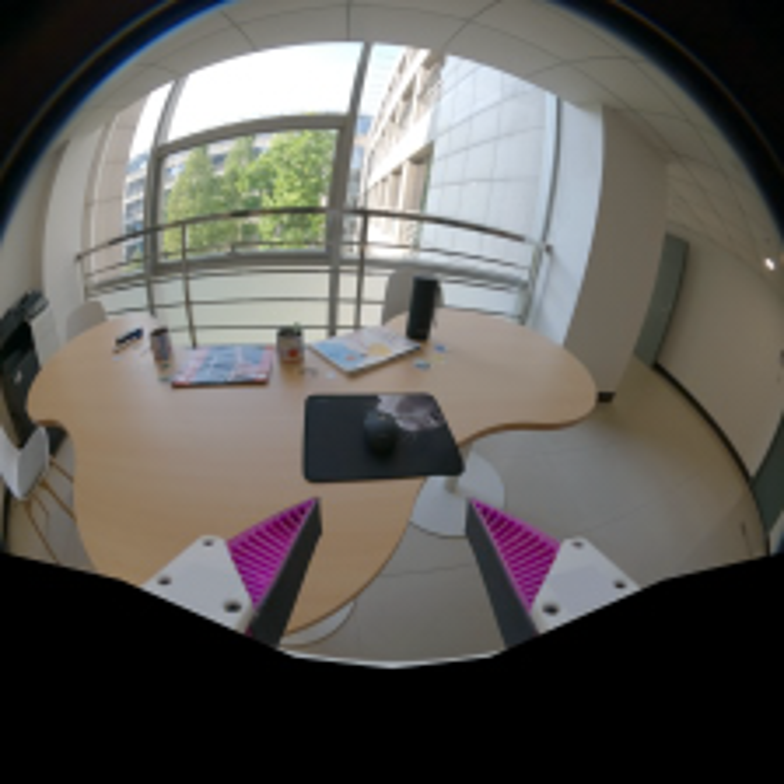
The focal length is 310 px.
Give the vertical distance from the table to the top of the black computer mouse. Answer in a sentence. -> Measured up from the table, the highest point of the black computer mouse is at 4.1 cm.
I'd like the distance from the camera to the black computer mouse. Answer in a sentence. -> The black computer mouse sits 55.2 cm from the camera.
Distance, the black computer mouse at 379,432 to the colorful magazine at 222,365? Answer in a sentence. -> Measured point to point, the black computer mouse at 379,432 and the colorful magazine at 222,365 are 49.1 cm apart.
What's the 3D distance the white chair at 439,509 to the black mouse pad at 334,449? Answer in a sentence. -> As the crow flies, the white chair at 439,509 to the black mouse pad at 334,449 is 92.0 cm.
